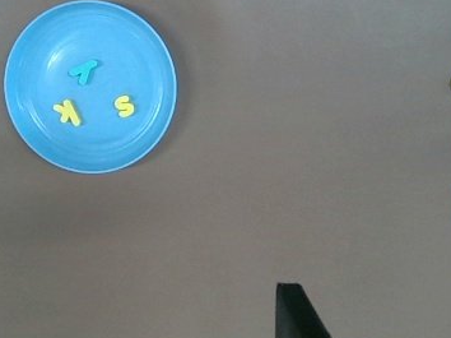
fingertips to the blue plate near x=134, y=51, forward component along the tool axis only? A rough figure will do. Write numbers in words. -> sixteen inches
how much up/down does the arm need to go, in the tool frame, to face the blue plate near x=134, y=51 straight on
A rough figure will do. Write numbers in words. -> four inches up
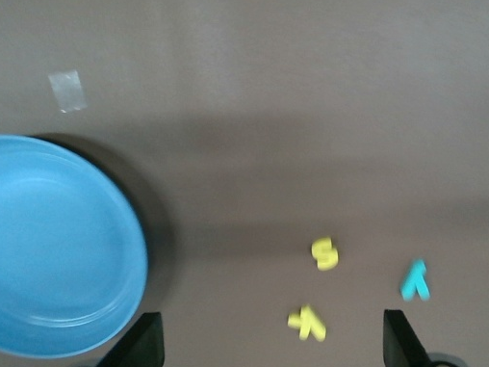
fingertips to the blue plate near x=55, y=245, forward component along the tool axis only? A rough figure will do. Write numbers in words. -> six inches
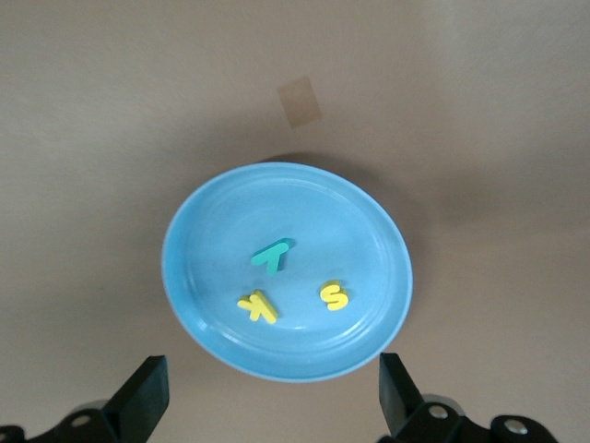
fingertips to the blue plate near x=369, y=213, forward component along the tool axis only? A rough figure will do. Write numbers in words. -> four inches
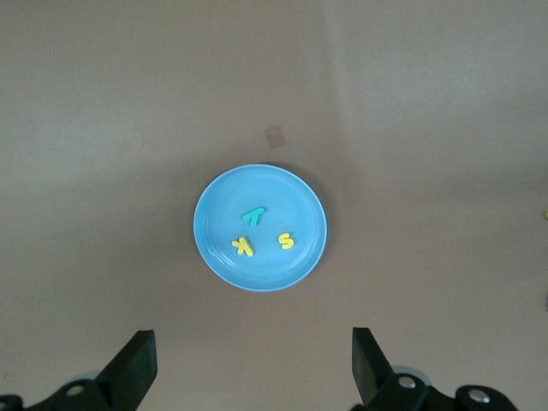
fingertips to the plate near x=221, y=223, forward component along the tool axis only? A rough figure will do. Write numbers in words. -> fourteen inches
